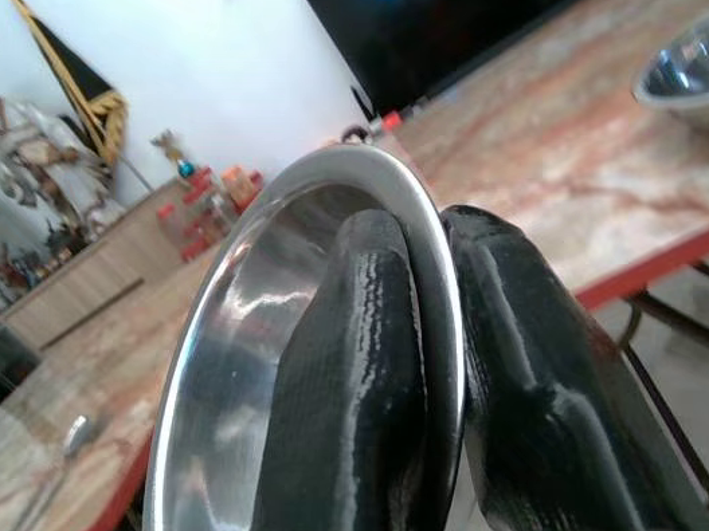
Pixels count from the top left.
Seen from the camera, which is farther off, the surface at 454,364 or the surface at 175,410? the surface at 175,410
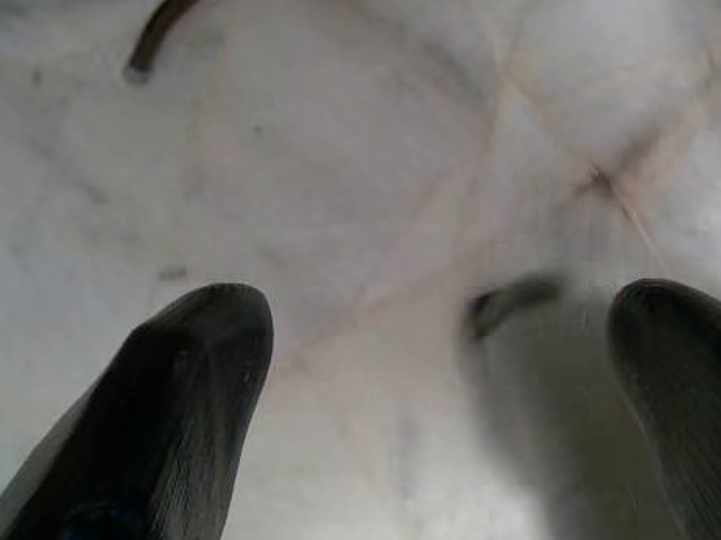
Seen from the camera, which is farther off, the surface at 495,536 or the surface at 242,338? the surface at 495,536
